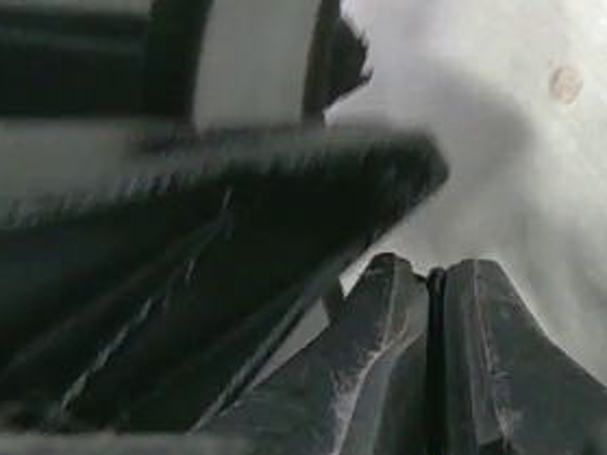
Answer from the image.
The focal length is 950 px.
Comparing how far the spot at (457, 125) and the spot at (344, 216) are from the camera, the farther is the spot at (457, 125).
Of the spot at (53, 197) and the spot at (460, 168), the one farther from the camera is the spot at (460, 168).
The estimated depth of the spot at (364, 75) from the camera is 17.8 cm.
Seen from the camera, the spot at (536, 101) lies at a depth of 17.0 cm.
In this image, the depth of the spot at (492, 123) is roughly 17.8 cm.
